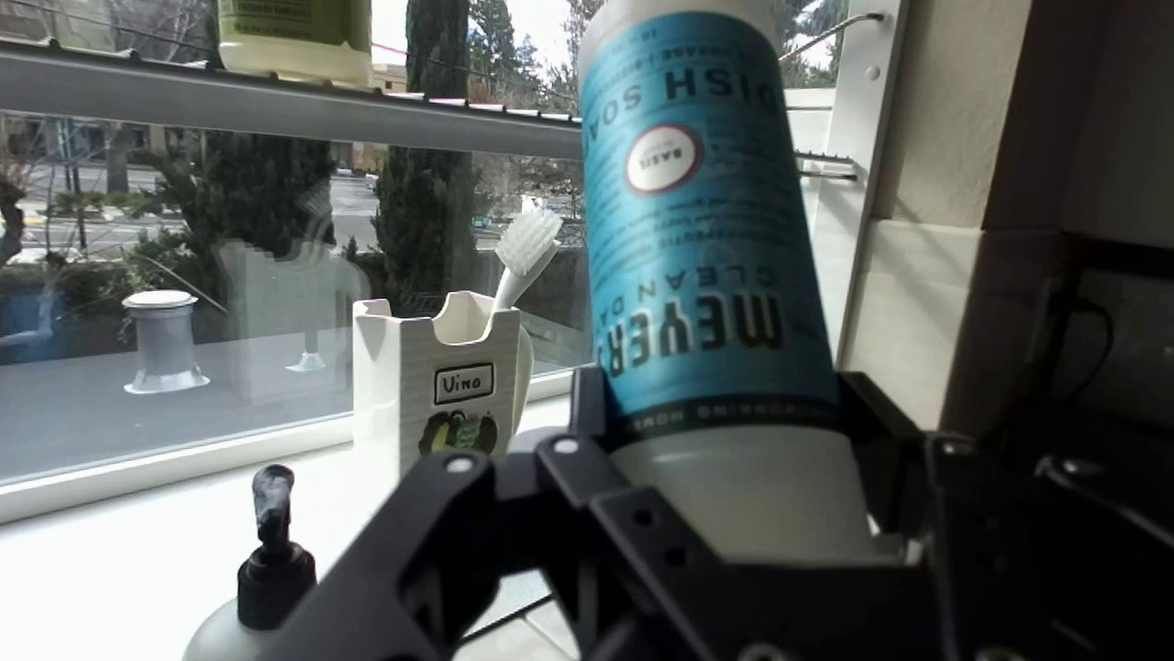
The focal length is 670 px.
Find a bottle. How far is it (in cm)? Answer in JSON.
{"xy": [698, 239], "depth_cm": 14.7}
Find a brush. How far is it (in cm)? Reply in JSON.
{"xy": [527, 249], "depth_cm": 55.9}
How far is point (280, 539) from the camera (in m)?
0.245
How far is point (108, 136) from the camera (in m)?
0.614
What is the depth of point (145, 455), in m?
0.607
